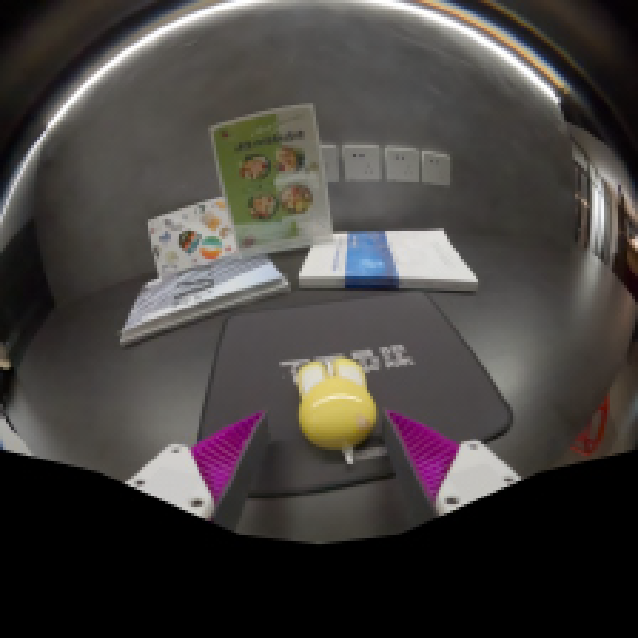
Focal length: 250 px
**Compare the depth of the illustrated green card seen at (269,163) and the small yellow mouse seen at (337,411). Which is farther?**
The illustrated green card

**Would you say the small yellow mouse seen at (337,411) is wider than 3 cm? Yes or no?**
Yes

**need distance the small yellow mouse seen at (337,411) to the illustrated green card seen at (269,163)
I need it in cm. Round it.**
Approx. 46 cm

